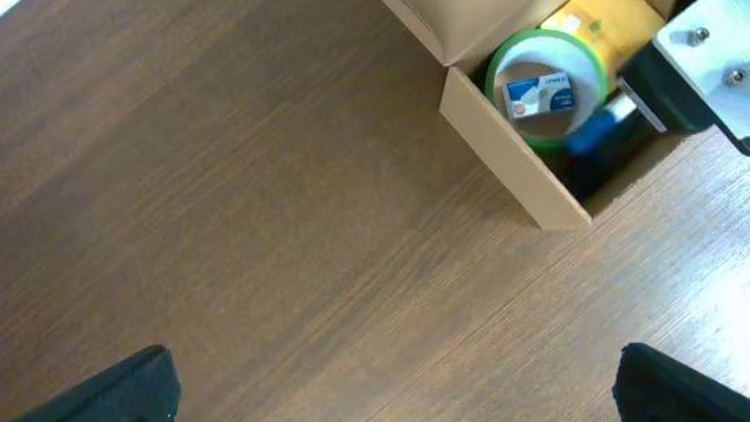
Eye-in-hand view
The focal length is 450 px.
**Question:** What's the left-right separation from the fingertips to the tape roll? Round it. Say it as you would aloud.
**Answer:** Right four inches

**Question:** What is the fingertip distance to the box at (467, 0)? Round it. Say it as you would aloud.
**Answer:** Ten inches

